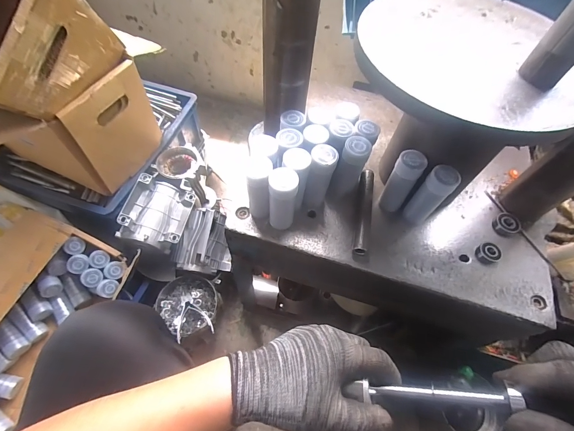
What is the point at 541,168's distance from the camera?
409mm

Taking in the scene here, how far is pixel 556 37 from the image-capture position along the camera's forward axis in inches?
10.62

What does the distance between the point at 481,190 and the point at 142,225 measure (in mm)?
634

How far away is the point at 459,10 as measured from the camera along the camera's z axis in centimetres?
36.9

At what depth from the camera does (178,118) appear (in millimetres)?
750

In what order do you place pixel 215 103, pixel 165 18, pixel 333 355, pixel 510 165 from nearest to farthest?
1. pixel 333 355
2. pixel 510 165
3. pixel 165 18
4. pixel 215 103

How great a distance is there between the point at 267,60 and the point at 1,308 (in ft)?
1.950

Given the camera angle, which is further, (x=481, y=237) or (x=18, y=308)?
(x=18, y=308)

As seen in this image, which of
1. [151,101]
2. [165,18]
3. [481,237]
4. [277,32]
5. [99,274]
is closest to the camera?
[277,32]

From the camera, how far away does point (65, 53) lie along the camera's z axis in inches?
16.72

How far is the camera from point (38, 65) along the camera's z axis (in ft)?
1.286

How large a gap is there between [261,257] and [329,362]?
23.4 cm

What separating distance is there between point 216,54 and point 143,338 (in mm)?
1015

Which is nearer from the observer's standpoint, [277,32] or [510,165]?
[277,32]

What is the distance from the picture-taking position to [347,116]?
0.414 metres

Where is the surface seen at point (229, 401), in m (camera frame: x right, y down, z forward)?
(-0.048, 0.156, 0.249)

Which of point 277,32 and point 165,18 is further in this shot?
point 165,18

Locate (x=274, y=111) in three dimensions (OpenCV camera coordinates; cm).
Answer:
(-1.9, -15.3, 44.1)

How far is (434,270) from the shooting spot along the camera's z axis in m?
0.412

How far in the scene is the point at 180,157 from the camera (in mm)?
709

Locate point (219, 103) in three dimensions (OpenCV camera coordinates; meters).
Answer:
(-0.269, -0.448, 1.186)

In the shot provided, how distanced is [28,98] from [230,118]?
2.600 ft

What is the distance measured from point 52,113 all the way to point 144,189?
8.15 inches
